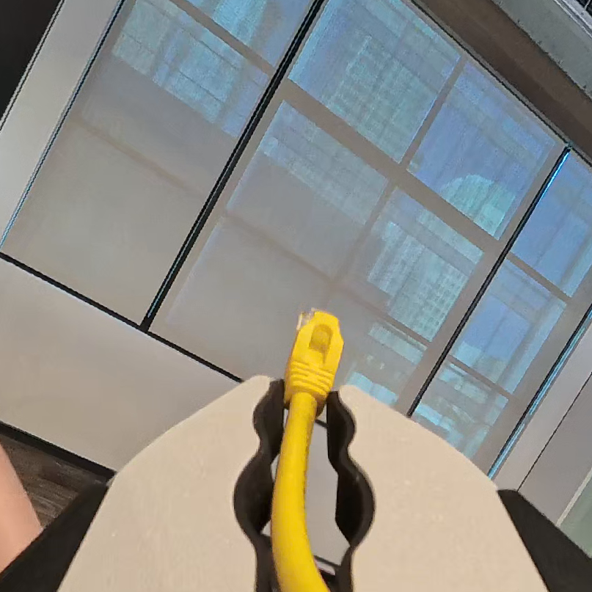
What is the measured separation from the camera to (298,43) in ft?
10.206

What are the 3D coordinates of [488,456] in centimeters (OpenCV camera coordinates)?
(121.5, 102.8, 354.7)

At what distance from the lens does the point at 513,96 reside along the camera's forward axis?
3.398 metres

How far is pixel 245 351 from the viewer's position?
3135 mm

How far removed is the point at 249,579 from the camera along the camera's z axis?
0.073 meters

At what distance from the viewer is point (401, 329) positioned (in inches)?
132.14

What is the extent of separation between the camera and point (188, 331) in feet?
10.003

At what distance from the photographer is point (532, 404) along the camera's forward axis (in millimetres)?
3584

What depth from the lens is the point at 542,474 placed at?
343.5cm

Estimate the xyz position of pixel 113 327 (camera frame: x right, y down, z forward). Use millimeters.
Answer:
(-880, 186, 2913)

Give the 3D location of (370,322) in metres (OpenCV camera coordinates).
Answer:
(0.418, 0.181, 3.307)

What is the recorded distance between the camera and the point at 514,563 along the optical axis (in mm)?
74
